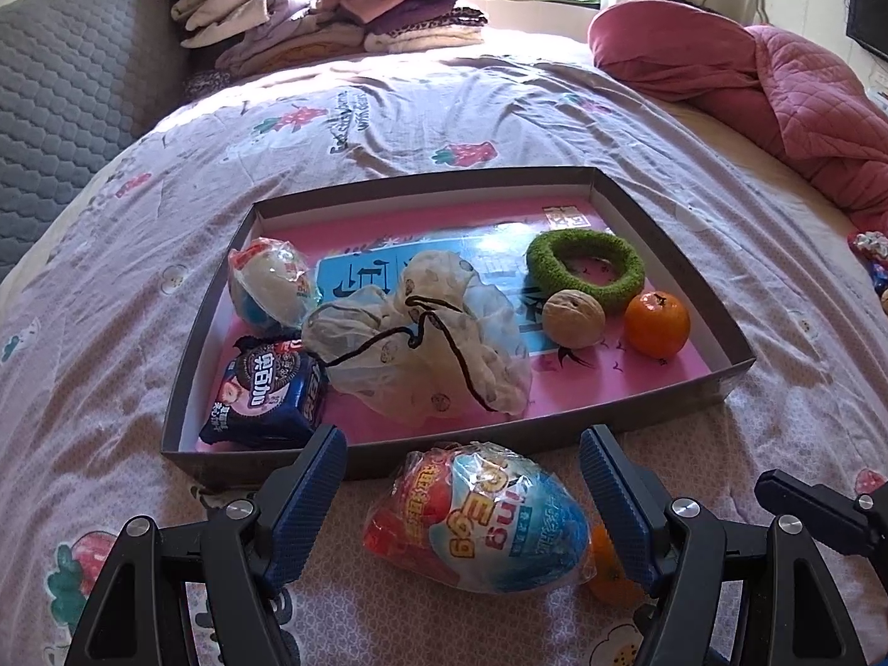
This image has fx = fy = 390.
Q1. If this photo were flipped vertically, which side would the shallow grey box at (718, 337) be on, left or right?
A1. right

Q2. If you faced the camera, which of your ears, right or left, would be nearer to the shallow grey box at (718, 337)?
A2. left

